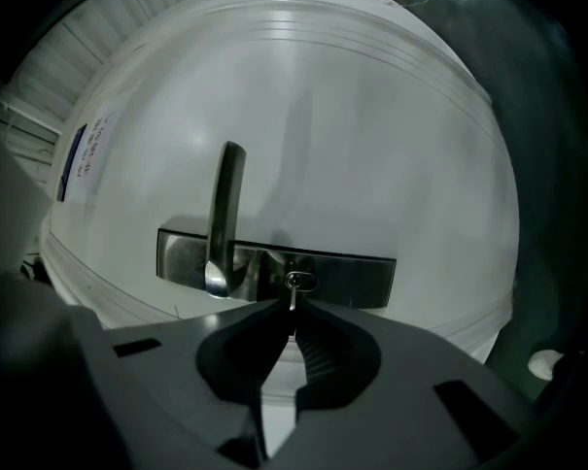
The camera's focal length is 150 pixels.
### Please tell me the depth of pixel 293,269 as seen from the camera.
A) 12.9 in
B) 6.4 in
B) 6.4 in

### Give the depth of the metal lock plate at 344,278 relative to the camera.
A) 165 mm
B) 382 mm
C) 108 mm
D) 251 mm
A) 165 mm

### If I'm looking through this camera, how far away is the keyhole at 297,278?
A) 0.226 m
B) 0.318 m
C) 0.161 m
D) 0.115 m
C) 0.161 m

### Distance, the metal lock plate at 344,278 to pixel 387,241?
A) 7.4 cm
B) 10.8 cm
A) 7.4 cm

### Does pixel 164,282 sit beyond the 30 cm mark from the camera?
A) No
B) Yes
A) No

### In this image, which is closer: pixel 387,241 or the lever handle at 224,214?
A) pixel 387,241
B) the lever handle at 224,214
B) the lever handle at 224,214

